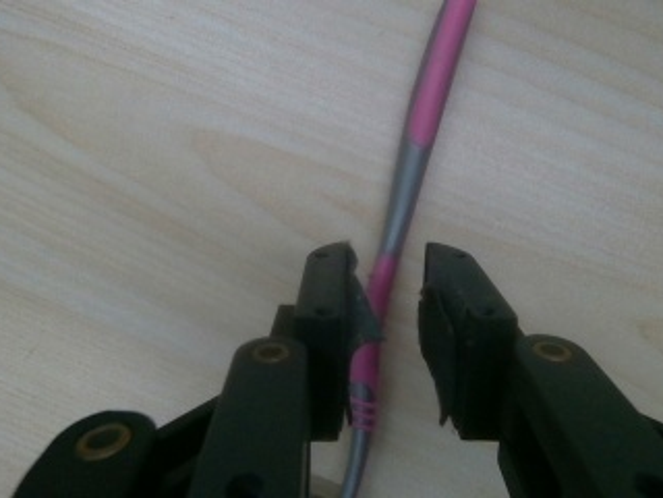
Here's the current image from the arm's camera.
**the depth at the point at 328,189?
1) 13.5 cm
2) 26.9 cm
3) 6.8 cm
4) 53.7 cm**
1

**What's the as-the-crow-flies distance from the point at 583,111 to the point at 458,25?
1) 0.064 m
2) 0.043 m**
2

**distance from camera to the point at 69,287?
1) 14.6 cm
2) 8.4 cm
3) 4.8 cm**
1

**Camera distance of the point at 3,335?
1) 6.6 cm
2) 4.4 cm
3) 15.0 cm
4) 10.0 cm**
3

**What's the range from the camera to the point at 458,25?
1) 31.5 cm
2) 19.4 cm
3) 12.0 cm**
3

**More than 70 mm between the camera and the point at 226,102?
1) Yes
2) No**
1

